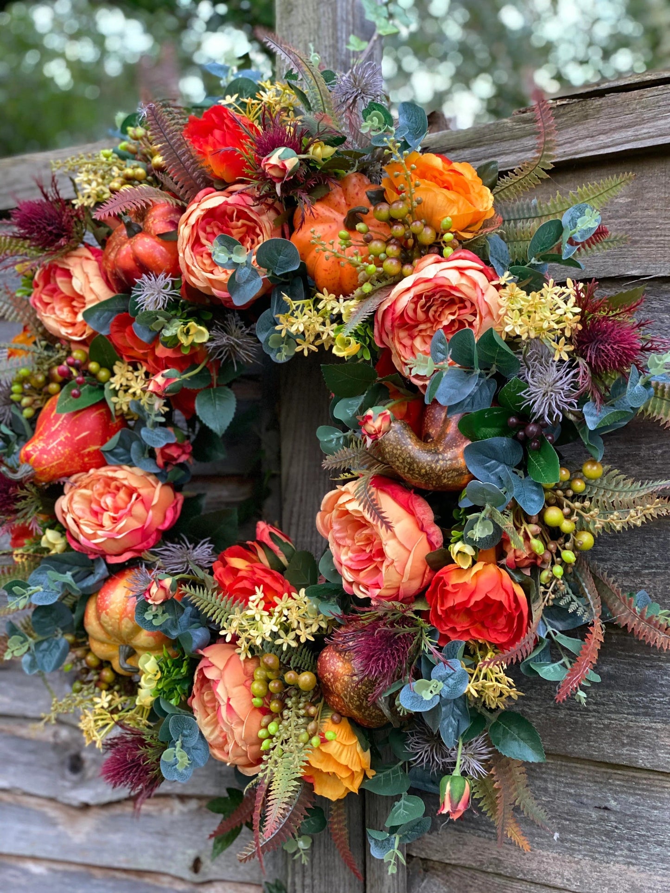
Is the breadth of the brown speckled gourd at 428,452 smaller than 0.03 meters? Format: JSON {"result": false}
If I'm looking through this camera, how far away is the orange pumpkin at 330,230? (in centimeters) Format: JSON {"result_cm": 73}
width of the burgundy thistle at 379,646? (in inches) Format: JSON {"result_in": 3}
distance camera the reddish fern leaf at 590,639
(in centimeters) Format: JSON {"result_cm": 65}
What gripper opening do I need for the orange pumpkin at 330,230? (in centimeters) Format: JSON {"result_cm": 8}
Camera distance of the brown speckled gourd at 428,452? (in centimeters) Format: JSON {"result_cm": 67}
